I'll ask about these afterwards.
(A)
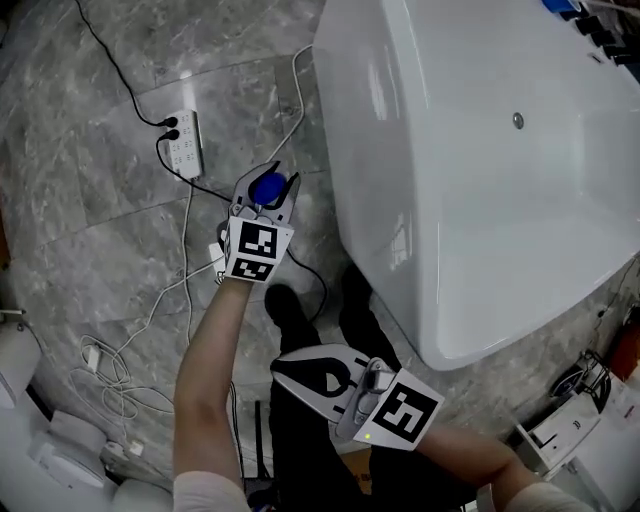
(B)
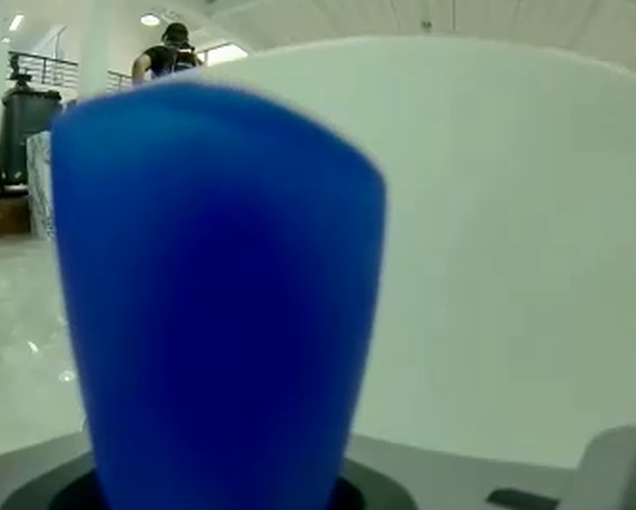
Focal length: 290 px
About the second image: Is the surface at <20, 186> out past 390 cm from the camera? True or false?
False.

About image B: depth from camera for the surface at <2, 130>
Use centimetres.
Approximately 140 cm.

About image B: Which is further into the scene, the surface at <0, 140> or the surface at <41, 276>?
The surface at <0, 140>.

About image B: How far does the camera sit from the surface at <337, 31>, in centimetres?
Approximately 394 cm.

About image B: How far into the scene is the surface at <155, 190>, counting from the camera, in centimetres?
Approximately 7 cm.

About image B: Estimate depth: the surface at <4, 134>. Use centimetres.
Approximately 141 cm.

